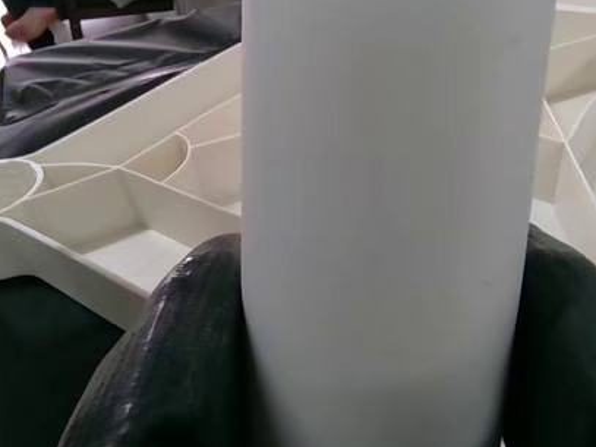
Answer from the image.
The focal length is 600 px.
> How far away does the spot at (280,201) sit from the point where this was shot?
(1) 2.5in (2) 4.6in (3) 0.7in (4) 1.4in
1
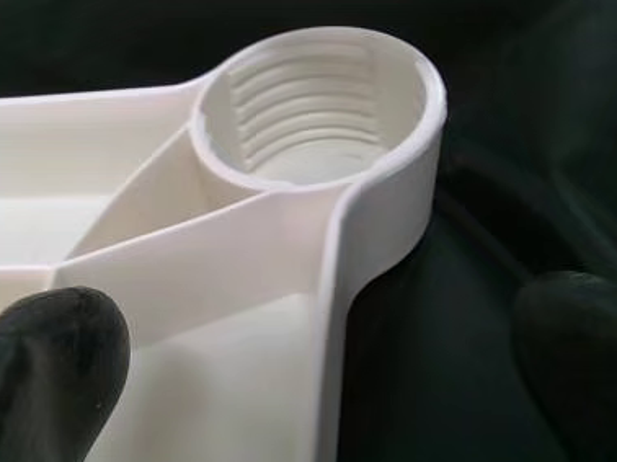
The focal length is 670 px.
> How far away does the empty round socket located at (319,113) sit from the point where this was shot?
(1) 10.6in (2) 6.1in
2
